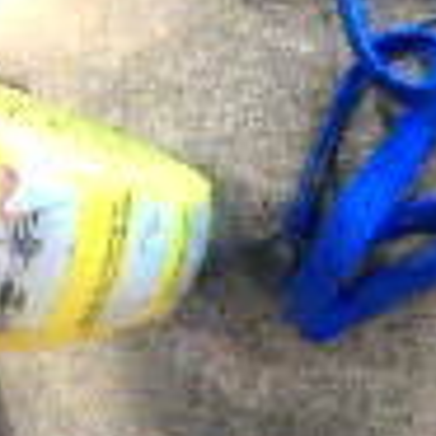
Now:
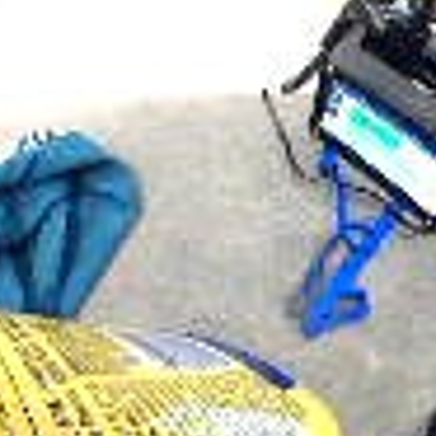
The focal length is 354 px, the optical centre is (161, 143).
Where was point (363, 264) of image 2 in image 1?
[434, 127]
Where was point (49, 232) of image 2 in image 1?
out of view
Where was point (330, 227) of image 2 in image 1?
[339, 61]
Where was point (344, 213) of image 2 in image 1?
[356, 24]
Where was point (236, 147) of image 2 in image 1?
out of view
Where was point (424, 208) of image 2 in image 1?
out of view
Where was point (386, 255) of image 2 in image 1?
out of view
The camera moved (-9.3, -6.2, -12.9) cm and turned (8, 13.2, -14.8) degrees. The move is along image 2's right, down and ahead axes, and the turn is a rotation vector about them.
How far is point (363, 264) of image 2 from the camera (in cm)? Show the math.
Match in image 1: (434, 127)
Lens distortion: too large to triangulate
Depth ≈ 21.9 cm
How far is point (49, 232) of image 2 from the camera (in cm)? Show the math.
Match in image 1: out of view, so can't triangulate
Depth ≈ 25.9 cm
